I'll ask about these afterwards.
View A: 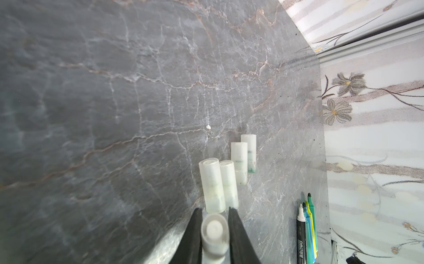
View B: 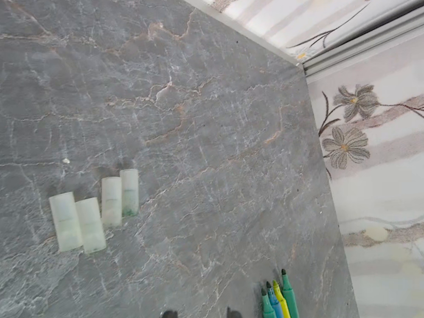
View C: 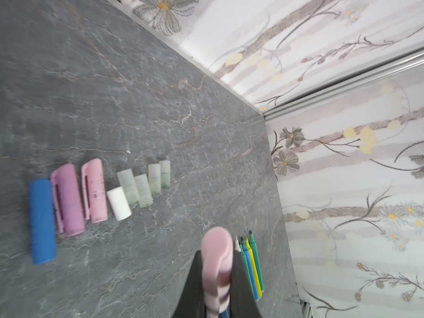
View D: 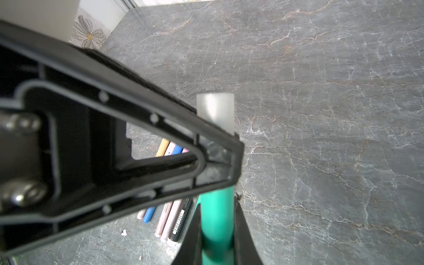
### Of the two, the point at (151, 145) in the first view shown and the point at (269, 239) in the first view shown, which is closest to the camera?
point at (151, 145) in the first view shown

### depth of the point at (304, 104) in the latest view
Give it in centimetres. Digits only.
22.6

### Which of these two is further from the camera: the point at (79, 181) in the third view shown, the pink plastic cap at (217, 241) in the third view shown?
point at (79, 181) in the third view shown

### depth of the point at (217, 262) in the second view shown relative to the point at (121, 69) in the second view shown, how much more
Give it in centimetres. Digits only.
4.4

